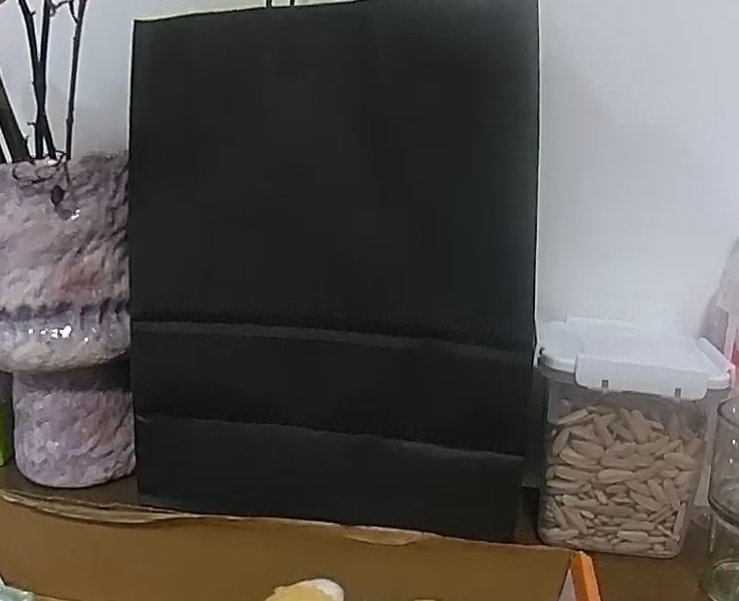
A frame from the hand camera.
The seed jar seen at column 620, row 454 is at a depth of 415 mm.
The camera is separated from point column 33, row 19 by 409 mm.
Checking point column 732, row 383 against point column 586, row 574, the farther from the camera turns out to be point column 732, row 383.
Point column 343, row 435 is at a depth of 447 mm.
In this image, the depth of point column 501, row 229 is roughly 400 mm.
